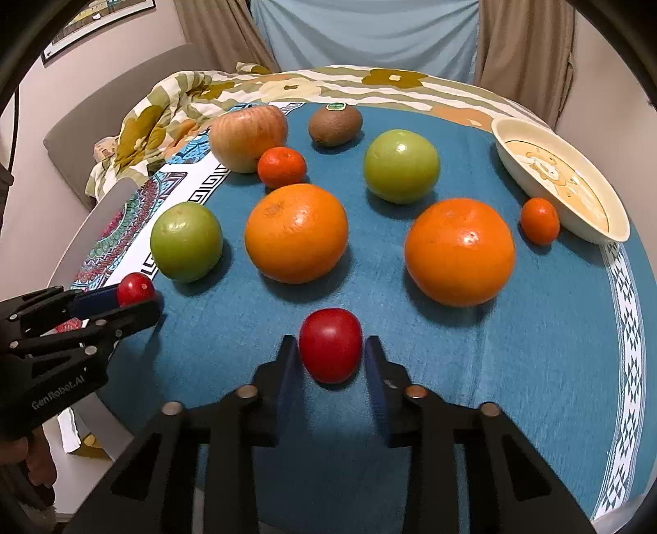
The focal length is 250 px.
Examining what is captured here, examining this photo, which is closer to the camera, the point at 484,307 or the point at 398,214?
the point at 484,307

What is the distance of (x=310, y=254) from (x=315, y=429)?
0.087m

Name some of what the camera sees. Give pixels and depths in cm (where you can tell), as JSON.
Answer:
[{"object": "cream bowl", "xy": [616, 234]}, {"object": "small mandarin", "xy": [540, 221], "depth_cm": 13.0}, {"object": "table", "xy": [534, 370], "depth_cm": 10.6}]

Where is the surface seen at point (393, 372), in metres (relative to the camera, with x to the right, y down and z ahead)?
(0.024, 0.034, 0.087)

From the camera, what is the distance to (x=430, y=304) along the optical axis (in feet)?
0.450

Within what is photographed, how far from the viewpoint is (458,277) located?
3.97 inches

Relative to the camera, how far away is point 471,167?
19.9 centimetres

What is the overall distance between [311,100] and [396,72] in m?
0.479

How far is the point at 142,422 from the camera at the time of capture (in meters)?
0.110

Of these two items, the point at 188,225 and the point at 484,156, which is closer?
the point at 188,225

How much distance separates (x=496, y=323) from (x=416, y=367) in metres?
0.058

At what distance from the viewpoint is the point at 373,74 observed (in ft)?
2.746

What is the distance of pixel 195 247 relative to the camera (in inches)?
5.34

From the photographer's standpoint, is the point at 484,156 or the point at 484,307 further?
the point at 484,156

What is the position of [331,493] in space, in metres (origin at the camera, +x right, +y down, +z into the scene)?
(0.001, 0.103, 0.090)

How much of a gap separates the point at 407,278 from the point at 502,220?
0.218 ft

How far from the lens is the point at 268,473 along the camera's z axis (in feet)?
0.320

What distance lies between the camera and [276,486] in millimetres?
94
